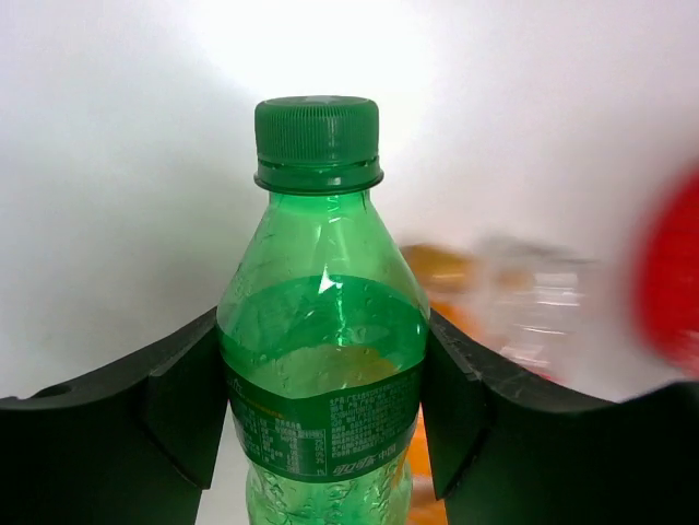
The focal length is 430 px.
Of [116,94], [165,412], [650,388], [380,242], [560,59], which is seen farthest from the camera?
[650,388]

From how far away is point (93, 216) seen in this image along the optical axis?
220 mm

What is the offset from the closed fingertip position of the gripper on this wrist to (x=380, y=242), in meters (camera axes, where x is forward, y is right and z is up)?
(-0.038, 0.016, 0.023)

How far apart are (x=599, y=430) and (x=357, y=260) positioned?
67 millimetres

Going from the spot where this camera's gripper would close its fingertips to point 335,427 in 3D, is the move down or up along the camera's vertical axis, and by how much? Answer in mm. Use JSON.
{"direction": "down", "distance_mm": 23}

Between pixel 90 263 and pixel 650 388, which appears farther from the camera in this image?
pixel 650 388

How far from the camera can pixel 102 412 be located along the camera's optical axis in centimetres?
6.6

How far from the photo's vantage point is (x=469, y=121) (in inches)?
10.11

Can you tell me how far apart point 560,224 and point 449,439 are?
0.240 meters

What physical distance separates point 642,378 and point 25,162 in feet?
1.494

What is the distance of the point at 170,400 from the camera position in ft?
0.302

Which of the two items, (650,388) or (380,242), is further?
(650,388)

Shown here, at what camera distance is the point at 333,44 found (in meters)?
0.227

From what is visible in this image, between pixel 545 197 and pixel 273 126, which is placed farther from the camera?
pixel 545 197

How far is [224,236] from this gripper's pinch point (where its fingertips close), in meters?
0.113

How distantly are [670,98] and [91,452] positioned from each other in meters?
0.372

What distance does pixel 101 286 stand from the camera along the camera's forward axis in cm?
23.0

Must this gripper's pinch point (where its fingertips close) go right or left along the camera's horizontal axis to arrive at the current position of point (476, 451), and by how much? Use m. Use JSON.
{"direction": "right", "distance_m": 0.031}

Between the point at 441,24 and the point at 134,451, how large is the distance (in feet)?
0.824

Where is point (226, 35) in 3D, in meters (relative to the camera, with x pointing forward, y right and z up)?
(0.214, -0.058, 0.116)

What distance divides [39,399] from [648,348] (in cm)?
41.2

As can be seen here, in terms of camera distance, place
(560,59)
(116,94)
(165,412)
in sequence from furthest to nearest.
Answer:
(560,59) → (116,94) → (165,412)

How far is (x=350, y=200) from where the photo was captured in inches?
4.14

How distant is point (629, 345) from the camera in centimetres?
34.0

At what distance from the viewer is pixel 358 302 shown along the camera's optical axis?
0.104m

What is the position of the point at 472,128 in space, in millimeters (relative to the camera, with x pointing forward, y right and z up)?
(258, 79, 83)

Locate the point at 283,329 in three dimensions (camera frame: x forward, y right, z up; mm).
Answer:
(102, -14, -15)
